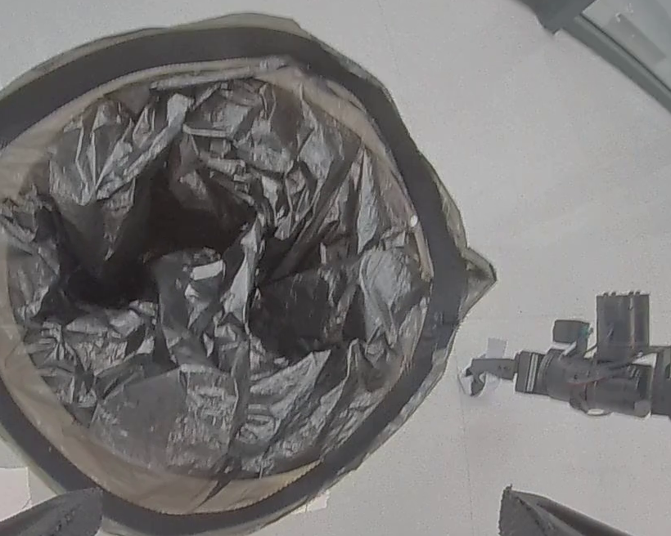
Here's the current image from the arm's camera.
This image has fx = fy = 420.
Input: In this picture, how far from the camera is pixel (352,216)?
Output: around 26.1 centimeters
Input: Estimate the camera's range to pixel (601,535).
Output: around 6.3 centimeters
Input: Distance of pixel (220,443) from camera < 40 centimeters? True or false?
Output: true
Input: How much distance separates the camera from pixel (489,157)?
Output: around 76.4 centimeters
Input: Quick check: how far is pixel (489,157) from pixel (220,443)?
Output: around 73.7 centimeters
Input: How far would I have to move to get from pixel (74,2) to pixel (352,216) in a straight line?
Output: around 53.6 centimeters
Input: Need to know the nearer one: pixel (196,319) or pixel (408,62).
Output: pixel (196,319)
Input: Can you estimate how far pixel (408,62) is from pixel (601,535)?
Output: around 80.2 centimeters
